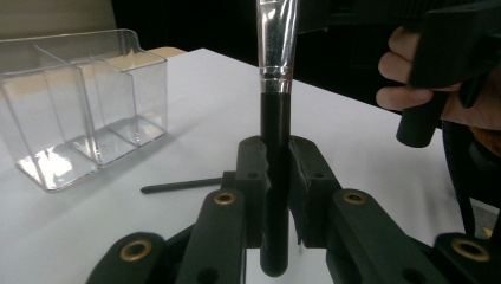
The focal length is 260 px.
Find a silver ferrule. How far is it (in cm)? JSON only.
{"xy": [277, 11], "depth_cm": 8.0}
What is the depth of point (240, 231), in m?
0.06
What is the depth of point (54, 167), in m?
0.20
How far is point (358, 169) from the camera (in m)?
0.30
